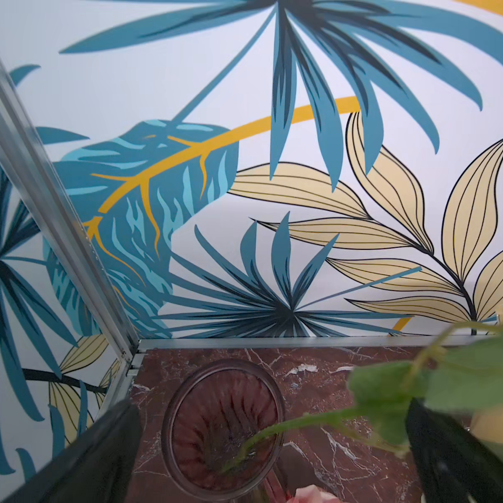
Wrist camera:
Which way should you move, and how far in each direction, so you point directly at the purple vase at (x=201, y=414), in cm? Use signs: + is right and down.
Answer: [-6.3, +14.5]
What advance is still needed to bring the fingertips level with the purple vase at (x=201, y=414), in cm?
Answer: 9.8
